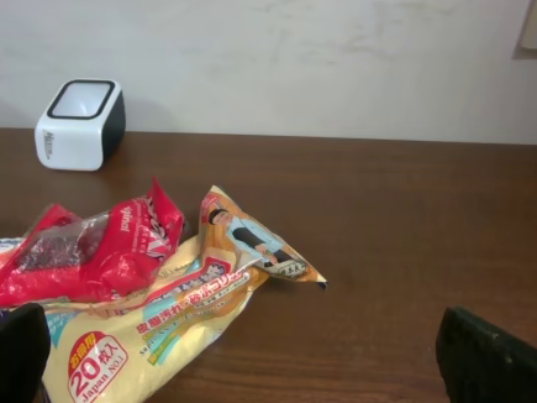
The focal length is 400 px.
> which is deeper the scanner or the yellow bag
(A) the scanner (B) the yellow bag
A
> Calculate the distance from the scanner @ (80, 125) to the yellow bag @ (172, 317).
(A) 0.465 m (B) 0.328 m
B
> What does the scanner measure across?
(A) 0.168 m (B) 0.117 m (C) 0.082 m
B
